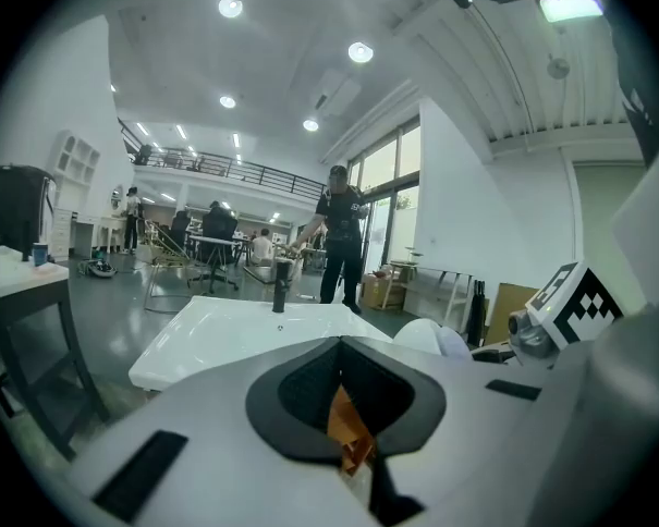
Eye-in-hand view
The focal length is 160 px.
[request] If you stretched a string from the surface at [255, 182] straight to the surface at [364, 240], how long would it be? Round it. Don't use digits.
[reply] Four hundred thirty-nine centimetres
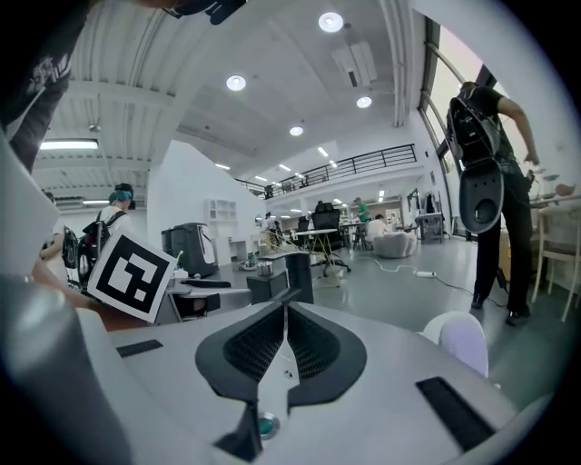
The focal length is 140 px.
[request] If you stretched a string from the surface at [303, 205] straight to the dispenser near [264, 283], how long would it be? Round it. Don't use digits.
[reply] Six hundred forty-three centimetres
